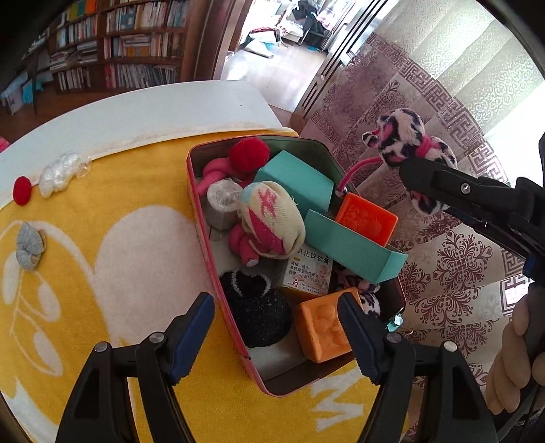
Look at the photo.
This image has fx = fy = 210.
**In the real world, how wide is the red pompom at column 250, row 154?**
4.1 cm

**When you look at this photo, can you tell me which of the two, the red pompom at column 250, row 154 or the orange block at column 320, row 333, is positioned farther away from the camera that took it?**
the red pompom

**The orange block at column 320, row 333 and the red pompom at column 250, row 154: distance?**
17.5 cm

